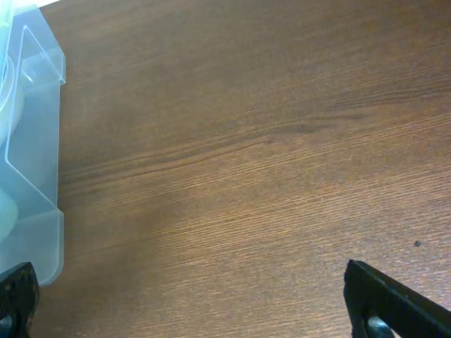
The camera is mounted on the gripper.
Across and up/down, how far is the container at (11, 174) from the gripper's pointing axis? left: 5.8 inches / down: 1.6 inches
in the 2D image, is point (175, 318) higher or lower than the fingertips lower
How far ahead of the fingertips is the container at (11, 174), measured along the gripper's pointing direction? ~6.3 inches
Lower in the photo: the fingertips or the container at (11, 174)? the fingertips
